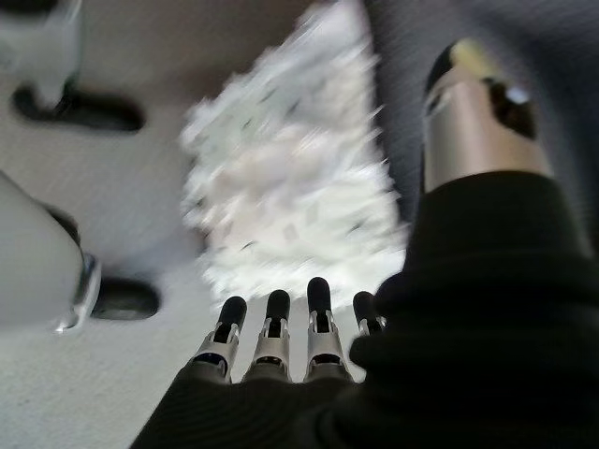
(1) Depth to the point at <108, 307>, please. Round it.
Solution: approximately 0.48 meters
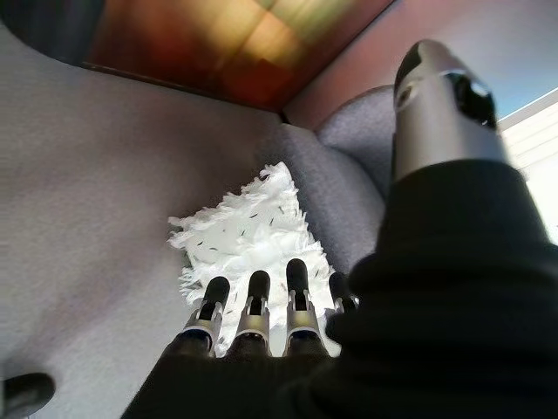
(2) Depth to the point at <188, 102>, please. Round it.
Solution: approximately 1.14 meters
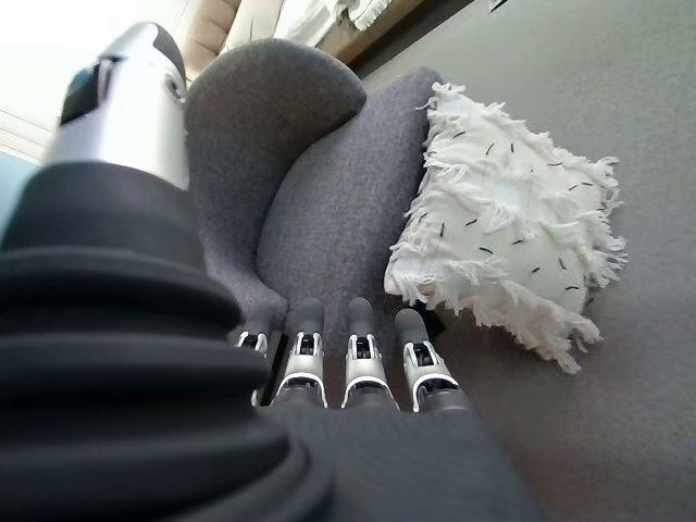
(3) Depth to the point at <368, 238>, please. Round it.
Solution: approximately 0.64 meters
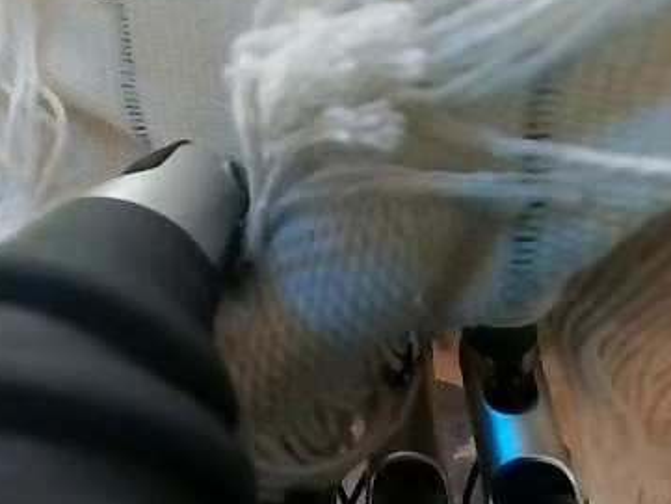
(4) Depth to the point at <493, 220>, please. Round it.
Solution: approximately 0.08 meters
